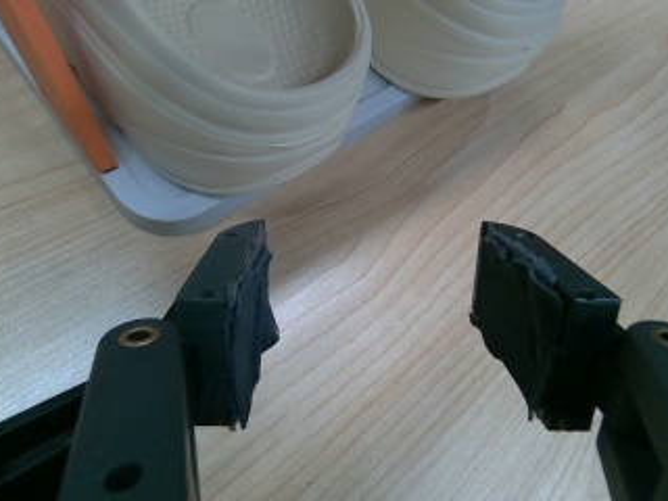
[request] Depth reading at the beige slipper at 230,92?
A. 7.5 cm
B. 12.3 cm
C. 4.5 cm
[reply] B
[request] Pick the farther one: pixel 585,366 or pixel 447,180.
A. pixel 447,180
B. pixel 585,366
[reply] A
[request] What's the front-to-back distance from pixel 293,122 to pixel 345,170, relative to the camera?
A. 6.4 cm
B. 13.0 cm
C. 3.1 cm
[reply] A
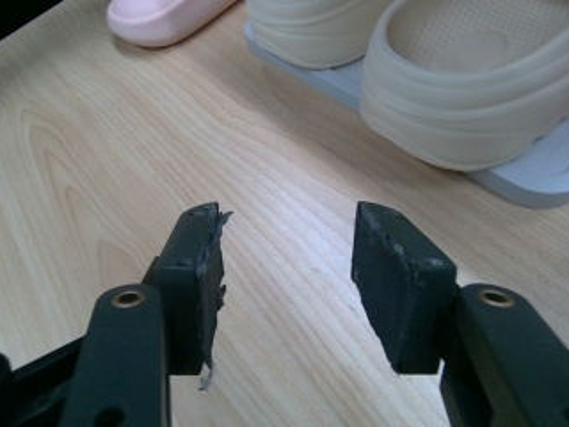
[request] Depth reading at the beige slippers at 484,80?
A. 15.3 cm
B. 22.3 cm
C. 32.5 cm
[reply] A
[request] Pick the farther one: pixel 537,290 or pixel 40,171.
A. pixel 537,290
B. pixel 40,171
[reply] B
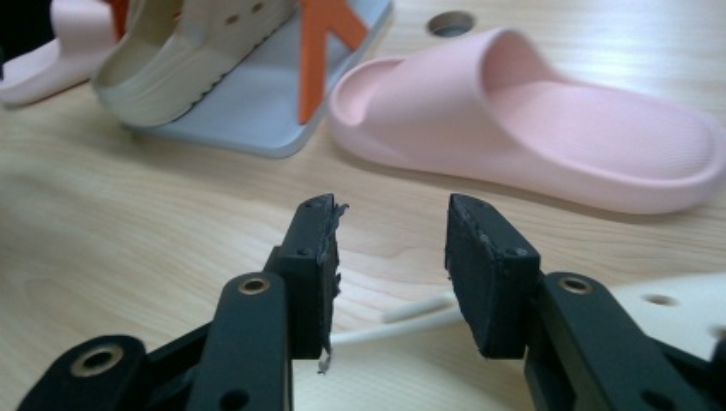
[request] Depth reading at pixel 533,235?
A. 23.1 cm
B. 15.8 cm
[reply] A
[request] Pick the farther one: the pink slide at 547,127 or pixel 95,240.
A. pixel 95,240
B. the pink slide at 547,127
[reply] A
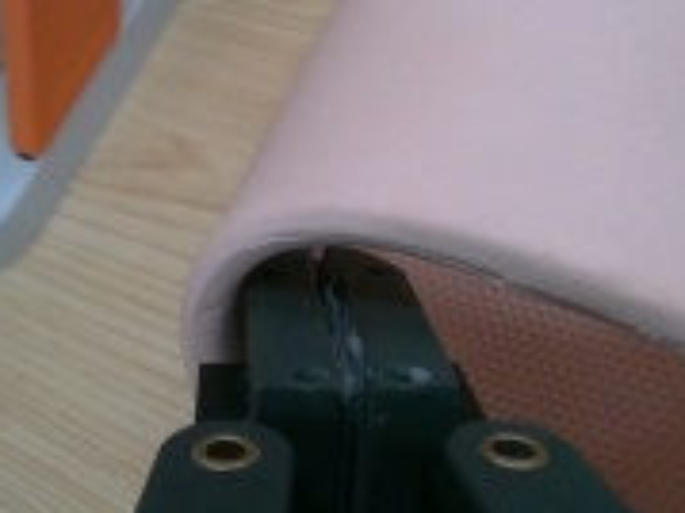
[request] Depth reading at pixel 606,273?
A. 12.3 cm
B. 7.5 cm
[reply] B
